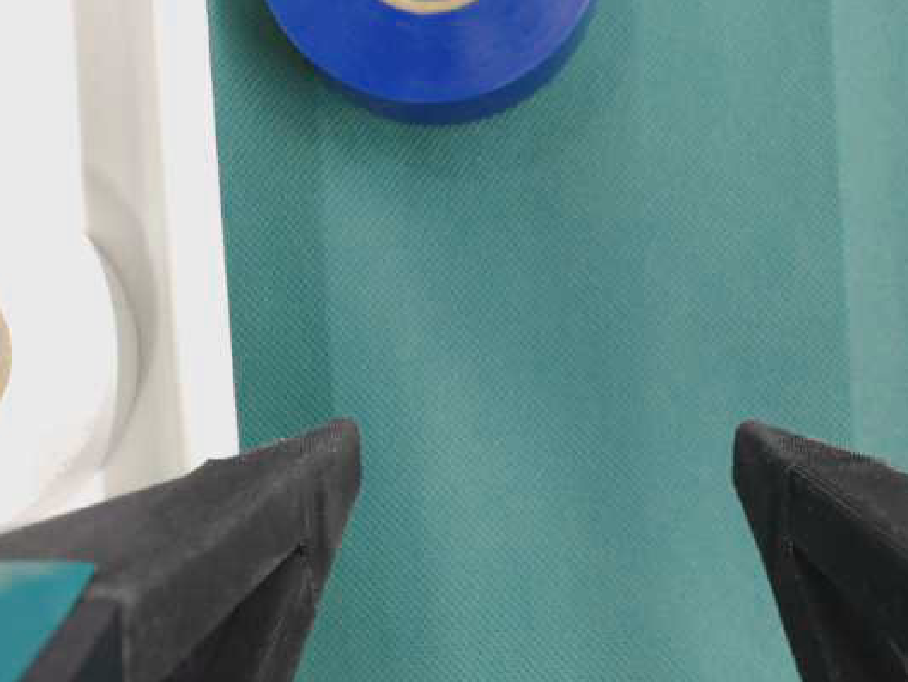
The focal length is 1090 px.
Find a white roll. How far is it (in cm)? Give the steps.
Pixel: (66, 337)
Opposite edges: (60, 237), (60, 502)
Apparent size = 502 - 237 = 265 px
Physical size ~ 5.7 cm
Depth = focal length * physical size / apparent size = 1090 * 5.7 / 265 = 23.4 cm
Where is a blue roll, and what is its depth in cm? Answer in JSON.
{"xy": [417, 59], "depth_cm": 22.6}
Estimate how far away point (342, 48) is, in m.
0.23
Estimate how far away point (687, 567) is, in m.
0.24
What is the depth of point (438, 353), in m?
0.24
